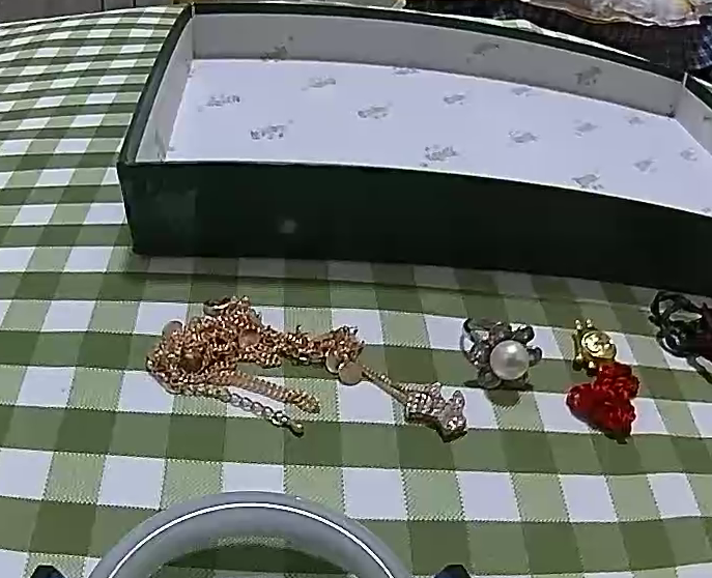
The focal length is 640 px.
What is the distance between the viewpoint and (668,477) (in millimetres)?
162

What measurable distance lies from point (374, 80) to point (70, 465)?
10.92 inches

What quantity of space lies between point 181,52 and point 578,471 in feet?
0.890

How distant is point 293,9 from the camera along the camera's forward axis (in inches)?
13.76

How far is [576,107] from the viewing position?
37.2 cm

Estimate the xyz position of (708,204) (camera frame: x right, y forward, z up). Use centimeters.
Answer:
(19.0, 30.5, 5.3)

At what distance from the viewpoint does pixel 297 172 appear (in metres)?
0.188

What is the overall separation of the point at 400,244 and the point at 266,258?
1.73 inches

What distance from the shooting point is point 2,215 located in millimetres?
217

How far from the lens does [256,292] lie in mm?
196

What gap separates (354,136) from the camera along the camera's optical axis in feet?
0.942

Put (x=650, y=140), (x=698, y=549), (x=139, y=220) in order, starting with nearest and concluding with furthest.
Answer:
(x=698, y=549)
(x=139, y=220)
(x=650, y=140)

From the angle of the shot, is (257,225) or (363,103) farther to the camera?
(363,103)

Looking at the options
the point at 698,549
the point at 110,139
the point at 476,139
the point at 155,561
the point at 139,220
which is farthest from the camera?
the point at 476,139

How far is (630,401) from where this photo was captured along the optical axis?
18.3 cm

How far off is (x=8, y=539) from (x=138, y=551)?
3.6 centimetres

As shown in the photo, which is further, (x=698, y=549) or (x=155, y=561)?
(x=698, y=549)

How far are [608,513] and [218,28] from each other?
12.70 inches

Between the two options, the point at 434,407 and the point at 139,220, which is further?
the point at 139,220

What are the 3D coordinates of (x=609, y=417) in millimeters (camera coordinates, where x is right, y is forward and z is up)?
(73, 170, -33)

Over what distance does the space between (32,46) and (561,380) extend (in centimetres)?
38.7

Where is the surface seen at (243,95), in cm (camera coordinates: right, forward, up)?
(-5.4, 31.3, 10.0)

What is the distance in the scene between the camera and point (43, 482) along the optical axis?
13.4 centimetres
